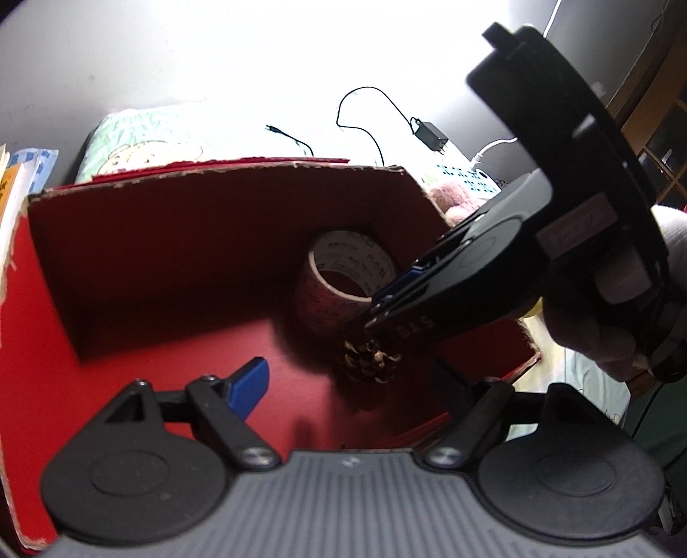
[request] The surface at column 186, row 354 or the surface at column 508, row 157, farther from camera? Tell me briefly.
[reply] Probably the surface at column 508, row 157.
[request] Quick one: the surface at column 297, row 383 or the surface at column 544, row 354, which is farther out from the camera? Tell me briefly.
[reply] Probably the surface at column 544, row 354.
[request] Is the surface at column 224, row 59 nearer to the camera than the surface at column 343, row 180, or the other way round? Tell me briefly.
[reply] Looks like the surface at column 343, row 180.
[request] How far is it from the surface at column 376, row 171 over to the surface at column 297, row 383? Tell me briefly.
[reply] I'd say 18.3 centimetres.
